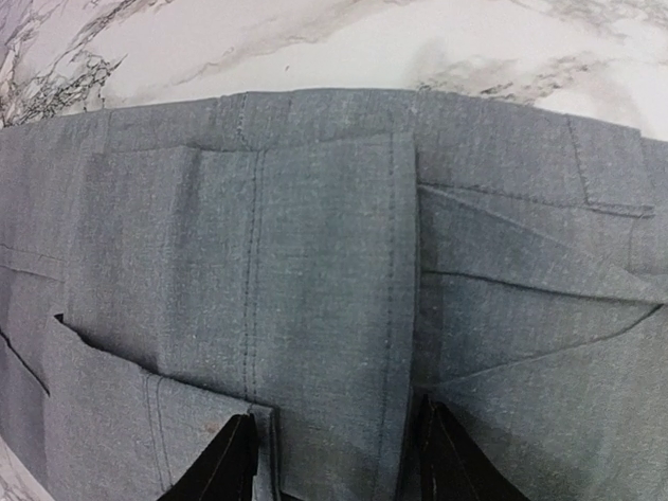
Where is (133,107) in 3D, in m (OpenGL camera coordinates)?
(-0.096, 0.069, -0.148)

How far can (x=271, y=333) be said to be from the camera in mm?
105

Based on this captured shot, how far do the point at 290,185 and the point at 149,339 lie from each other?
7.9 centimetres

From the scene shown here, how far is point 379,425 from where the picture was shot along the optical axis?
0.093 m

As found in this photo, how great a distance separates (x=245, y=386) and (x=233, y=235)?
4.8cm

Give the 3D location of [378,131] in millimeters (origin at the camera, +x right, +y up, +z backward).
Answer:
(14, 38, -112)

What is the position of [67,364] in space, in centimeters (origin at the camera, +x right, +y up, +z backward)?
(-12.2, -5.3, -13.1)

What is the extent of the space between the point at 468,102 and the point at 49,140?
0.767 feet

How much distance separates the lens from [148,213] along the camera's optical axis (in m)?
0.128

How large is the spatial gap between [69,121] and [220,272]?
0.157 metres

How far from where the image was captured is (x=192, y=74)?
5.66 inches

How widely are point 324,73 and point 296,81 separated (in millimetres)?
11

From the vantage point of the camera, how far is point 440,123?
4.23 inches

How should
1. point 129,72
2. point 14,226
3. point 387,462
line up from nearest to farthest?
1. point 387,462
2. point 129,72
3. point 14,226

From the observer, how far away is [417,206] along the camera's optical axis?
0.099 metres

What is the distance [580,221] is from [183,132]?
0.490 feet

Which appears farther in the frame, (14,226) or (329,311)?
(14,226)

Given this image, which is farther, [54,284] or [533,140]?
[54,284]

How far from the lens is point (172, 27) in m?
0.153

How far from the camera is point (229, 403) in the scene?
102 mm

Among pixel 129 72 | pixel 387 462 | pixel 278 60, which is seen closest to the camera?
pixel 387 462

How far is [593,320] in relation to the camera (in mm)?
84

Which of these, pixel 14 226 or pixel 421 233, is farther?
pixel 14 226
